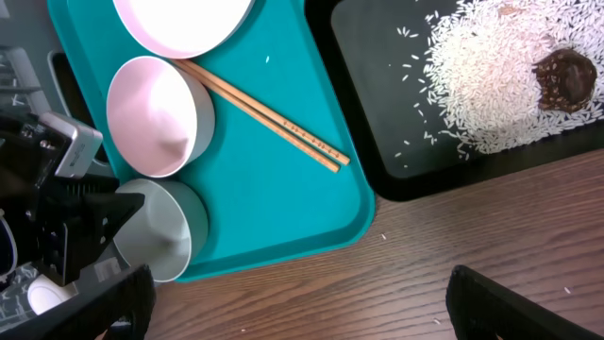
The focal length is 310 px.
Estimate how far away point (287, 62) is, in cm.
29.0
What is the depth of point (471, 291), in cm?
8.2
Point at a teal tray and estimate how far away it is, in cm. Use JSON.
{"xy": [290, 211], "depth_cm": 32.0}
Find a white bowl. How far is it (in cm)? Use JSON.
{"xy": [160, 239], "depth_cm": 38.6}
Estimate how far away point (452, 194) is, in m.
0.262
